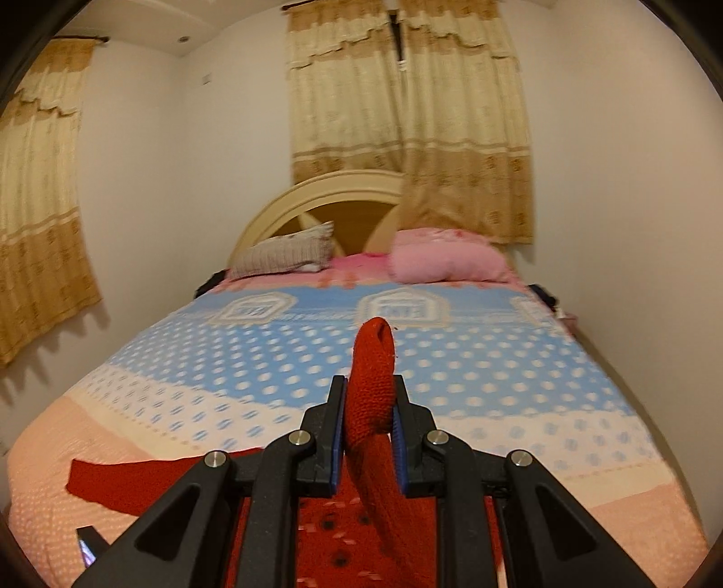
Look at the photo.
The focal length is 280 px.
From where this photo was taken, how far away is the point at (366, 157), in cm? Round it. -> Approximately 148 cm
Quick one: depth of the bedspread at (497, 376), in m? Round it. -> Approximately 0.55 m
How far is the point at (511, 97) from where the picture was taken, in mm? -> Approximately 1113 mm
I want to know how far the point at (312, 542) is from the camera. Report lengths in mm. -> Approximately 258 mm
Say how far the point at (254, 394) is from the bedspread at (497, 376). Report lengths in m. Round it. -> Approximately 0.54 m
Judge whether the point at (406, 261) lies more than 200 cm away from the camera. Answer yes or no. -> No
